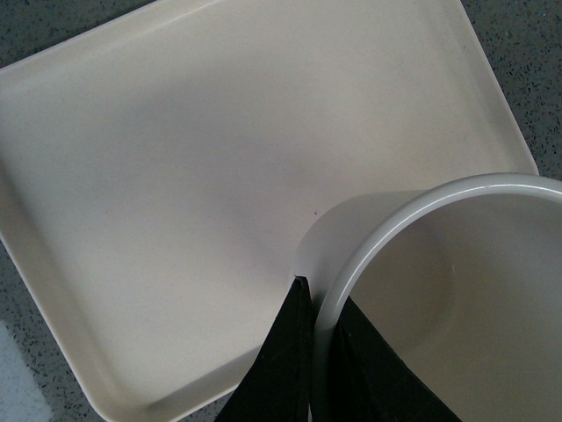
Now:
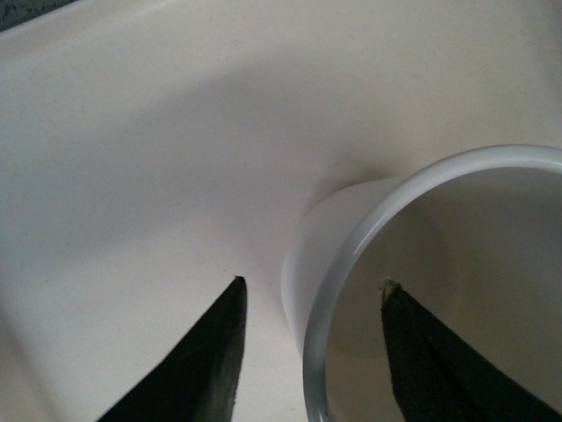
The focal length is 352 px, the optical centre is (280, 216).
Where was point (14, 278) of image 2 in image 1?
[60, 219]
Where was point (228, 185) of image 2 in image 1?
[211, 152]
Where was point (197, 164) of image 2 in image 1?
[188, 138]
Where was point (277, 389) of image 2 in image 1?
[248, 299]
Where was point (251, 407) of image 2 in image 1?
[229, 312]
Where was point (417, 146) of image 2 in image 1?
[347, 124]
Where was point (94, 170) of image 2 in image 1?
[116, 143]
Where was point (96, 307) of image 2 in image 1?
[117, 240]
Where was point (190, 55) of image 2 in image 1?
[183, 62]
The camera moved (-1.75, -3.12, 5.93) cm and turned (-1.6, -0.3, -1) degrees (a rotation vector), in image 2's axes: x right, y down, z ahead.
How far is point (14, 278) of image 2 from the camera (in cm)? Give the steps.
Match in image 1: (60, 219)
Lens distortion: small
Without the rotation = (60, 219) rotated by (1.6, 0.3, 1) degrees = (63, 205)
Disparity in y = 205 - 278 = -73 px
Pixels from centre = 205 - 216 = -11 px
Depth = (focal length * move down - pixels from centre * move ahead) / disparity = (352 * (-3.12) - (-11) * 5.93) / (-73) = (-1098.24 - (-65.23)) / (-73) = -1033.01 / (-73) = 14.2 cm
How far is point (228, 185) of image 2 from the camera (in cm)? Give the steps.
Match in image 1: (211, 152)
Lens distortion: small
Without the rotation = (211, 152) rotated by (1.6, 0.3, 1) degrees = (214, 141)
Disparity in y = 141 - 185 = -44 px
Pixels from centre = 141 - 216 = -75 px
Depth = (focal length * move down - pixels from centre * move ahead) / disparity = (352 * (-3.12) - (-75) * 5.93) / (-44) = (-1098.24 - (-444.75)) / (-44) = -653.49 / (-44) = 14.9 cm
